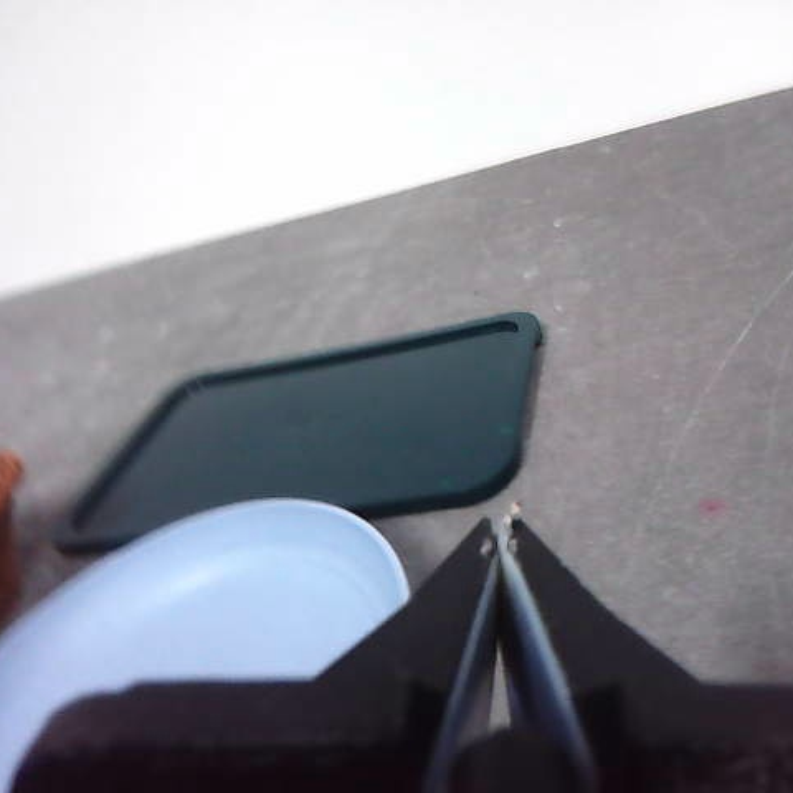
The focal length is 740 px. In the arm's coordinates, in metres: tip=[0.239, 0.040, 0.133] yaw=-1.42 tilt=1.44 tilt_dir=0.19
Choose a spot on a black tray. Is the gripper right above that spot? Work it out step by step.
Black tray: pixel (400, 425)
Where the gripper would land: below the picture
Error right in the picture ≈ -0.084 m
Error up in the picture ≈ 0.246 m
Picture right, in the arm's axes = (cos(yaw), sin(yaw)) = (cos(-1.42), sin(-1.42)) = (0.150, -0.989)
Picture up, in the arm's axes = (-sin(yaw), cos(yaw)) = (0.989, 0.150)
Move = error right × picture right + error up × picture up = -0.084 × (0.150, -0.989) + 0.246 × (0.989, 0.150) = (0.231, 0.120) m
New position = tip + move = (0.239, 0.040) + (0.231, 0.120) = (0.470, 0.160) m
Length of the move = √(0.231² + 0.120²) = 0.260 m
Lined up (within 0.02 m)? 0.260 ≥ 0.02, so no
